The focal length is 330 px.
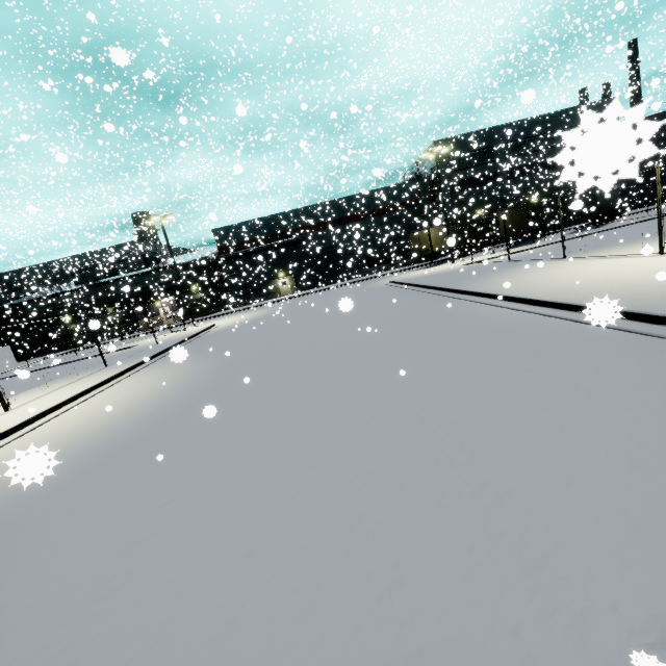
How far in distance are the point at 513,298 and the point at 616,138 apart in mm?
11325

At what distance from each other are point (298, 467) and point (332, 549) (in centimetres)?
152

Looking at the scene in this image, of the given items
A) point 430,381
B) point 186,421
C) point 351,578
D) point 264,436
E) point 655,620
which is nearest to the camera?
point 655,620

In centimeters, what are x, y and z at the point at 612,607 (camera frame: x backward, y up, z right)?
(-210, -173, 176)

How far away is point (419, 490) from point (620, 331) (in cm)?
569

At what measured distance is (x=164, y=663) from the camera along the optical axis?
241 cm

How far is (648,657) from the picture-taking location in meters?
1.82

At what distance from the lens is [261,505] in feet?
12.7

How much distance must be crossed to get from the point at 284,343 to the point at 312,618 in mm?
11147

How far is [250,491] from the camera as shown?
13.8 feet

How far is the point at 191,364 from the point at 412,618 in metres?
13.2

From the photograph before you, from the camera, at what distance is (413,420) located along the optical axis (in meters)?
4.94

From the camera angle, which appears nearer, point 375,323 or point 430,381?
point 430,381

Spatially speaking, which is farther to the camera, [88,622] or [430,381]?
[430,381]

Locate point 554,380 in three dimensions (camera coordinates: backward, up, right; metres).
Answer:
(-5.12, -0.73, 3.40)

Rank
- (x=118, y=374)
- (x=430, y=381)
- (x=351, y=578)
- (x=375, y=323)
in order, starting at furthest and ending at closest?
(x=118, y=374)
(x=375, y=323)
(x=430, y=381)
(x=351, y=578)

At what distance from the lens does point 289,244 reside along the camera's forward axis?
44.6m

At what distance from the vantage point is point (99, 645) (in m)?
2.66

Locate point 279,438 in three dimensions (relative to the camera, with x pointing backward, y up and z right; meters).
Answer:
(-5.42, -1.72, -0.87)

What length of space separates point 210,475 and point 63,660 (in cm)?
229

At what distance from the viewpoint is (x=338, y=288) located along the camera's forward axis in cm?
3800

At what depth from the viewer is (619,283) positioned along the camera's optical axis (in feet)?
29.1

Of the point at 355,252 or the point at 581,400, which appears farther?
the point at 355,252
